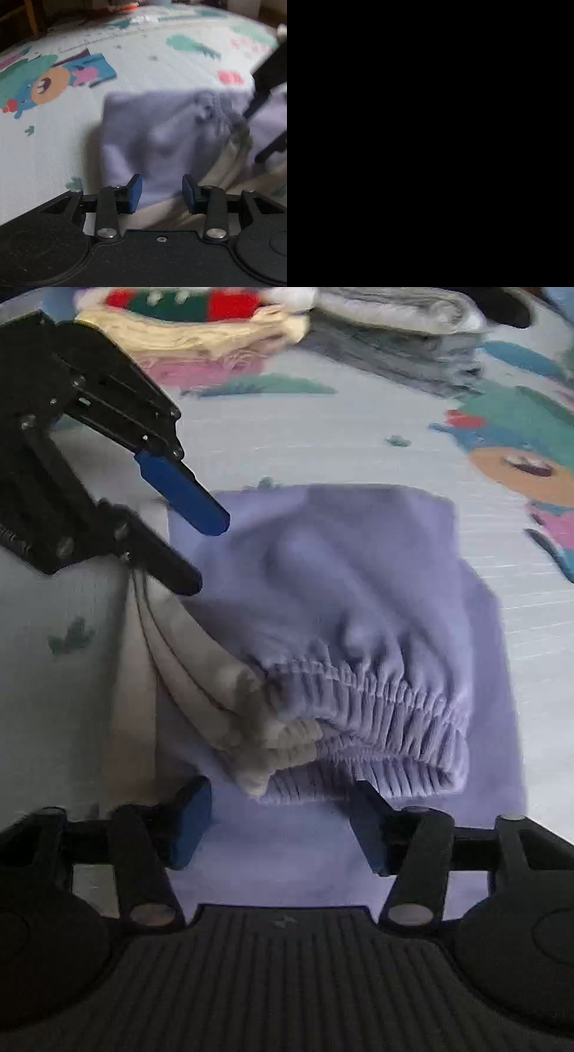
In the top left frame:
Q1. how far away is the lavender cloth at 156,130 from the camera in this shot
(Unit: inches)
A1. Approx. 7.1 in

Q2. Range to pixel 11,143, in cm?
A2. Approx. 25.6 cm

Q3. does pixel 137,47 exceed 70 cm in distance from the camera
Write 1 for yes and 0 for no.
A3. 0

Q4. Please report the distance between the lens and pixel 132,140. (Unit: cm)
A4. Approx. 17.6 cm

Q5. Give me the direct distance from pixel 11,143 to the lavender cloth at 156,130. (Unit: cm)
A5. Approx. 25.3 cm

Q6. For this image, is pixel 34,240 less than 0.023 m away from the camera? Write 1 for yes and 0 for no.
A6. 0

